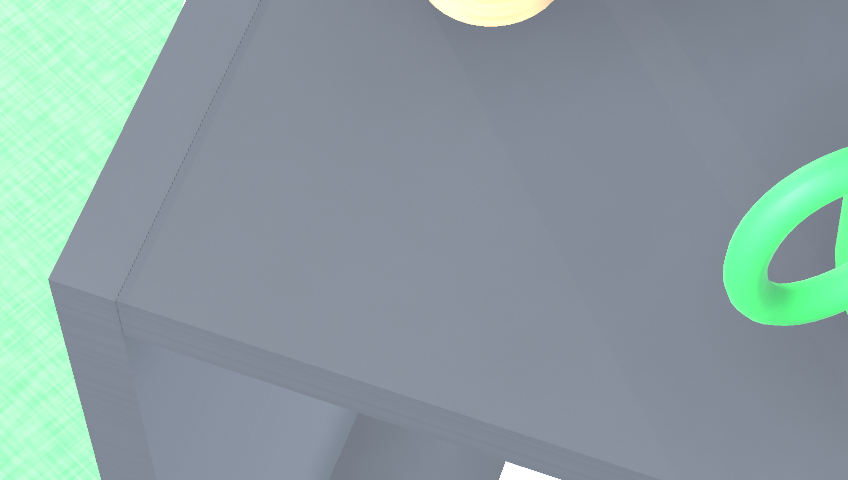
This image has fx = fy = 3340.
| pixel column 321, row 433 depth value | 1074 millimeters |
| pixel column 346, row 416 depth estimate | 1103 millimeters |
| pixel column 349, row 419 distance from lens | 1109 millimeters |
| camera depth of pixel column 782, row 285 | 770 millimeters |
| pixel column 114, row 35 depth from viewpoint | 1217 millimeters |
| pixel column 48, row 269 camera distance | 1170 millimeters |
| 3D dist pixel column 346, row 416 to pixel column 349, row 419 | 6 millimeters |
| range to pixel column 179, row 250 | 816 millimeters |
